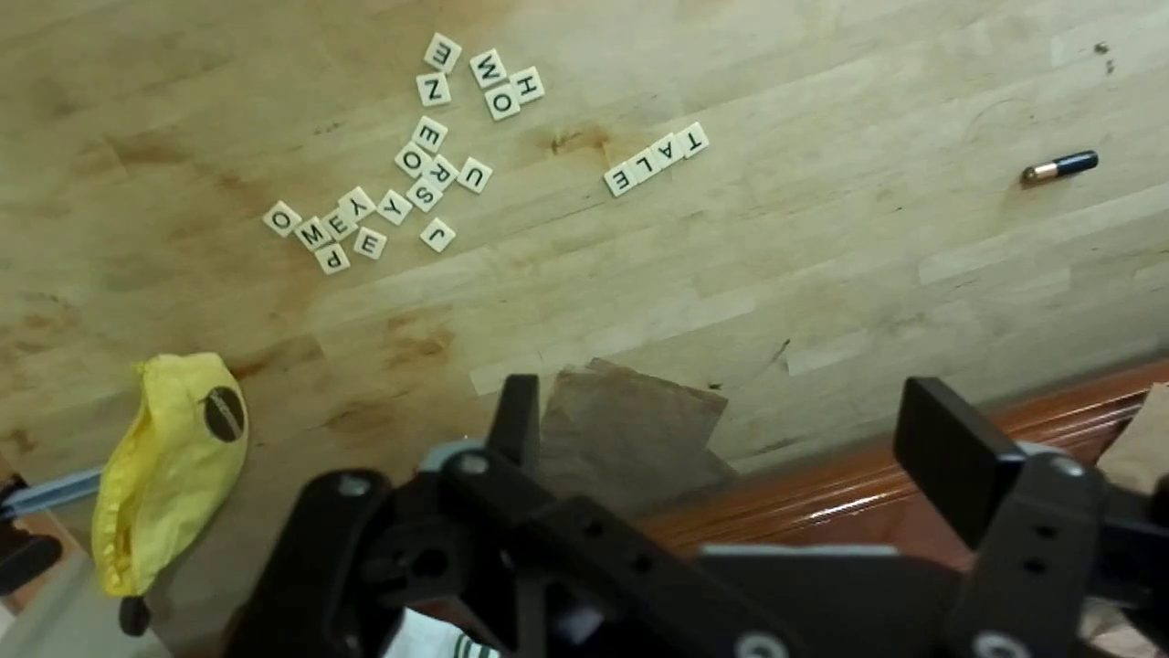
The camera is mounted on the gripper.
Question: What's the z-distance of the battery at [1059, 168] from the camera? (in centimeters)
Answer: About 49.8 cm from the camera.

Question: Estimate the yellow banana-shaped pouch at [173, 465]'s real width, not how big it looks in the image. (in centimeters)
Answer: About 9.4 cm, judging by the image.

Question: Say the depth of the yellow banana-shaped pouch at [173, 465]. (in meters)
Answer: Depth: 0.476 m.

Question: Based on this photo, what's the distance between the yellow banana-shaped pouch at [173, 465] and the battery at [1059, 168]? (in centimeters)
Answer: It's about 68.0 cm.

